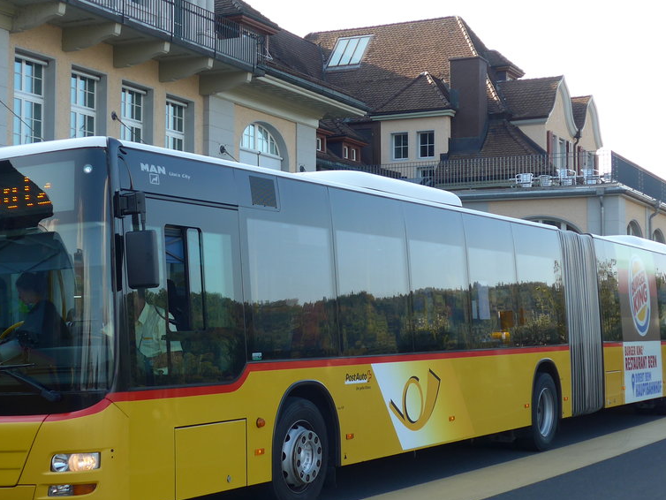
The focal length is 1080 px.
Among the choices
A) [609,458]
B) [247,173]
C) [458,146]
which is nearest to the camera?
[247,173]

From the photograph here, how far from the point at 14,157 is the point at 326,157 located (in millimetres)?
30101

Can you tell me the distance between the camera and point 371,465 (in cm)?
1243

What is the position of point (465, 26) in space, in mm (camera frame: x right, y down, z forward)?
(6335, -10697, 52298)

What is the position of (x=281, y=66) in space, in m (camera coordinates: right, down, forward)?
(-1.46, -5.15, 30.48)

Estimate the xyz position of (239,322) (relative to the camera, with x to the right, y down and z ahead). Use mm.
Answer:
(-714, 559, 8254)

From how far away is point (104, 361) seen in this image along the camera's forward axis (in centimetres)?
691

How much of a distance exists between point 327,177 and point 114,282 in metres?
3.48

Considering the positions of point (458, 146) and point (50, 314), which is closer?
point (50, 314)

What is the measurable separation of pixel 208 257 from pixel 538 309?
7219mm

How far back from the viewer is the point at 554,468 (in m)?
12.0

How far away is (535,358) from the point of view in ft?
45.8

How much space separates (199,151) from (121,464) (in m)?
20.4

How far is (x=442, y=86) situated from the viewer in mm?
47987

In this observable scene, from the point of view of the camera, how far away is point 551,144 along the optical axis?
47604 millimetres

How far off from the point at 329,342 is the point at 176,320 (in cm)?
220

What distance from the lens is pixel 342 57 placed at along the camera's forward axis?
50495mm

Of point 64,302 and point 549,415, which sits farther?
point 549,415

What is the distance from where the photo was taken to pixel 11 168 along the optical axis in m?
7.31

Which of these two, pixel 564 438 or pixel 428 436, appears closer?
pixel 428 436

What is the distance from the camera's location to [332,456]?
369 inches

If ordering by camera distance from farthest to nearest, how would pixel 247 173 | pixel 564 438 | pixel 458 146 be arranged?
pixel 458 146 → pixel 564 438 → pixel 247 173

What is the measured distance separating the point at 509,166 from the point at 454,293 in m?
31.2
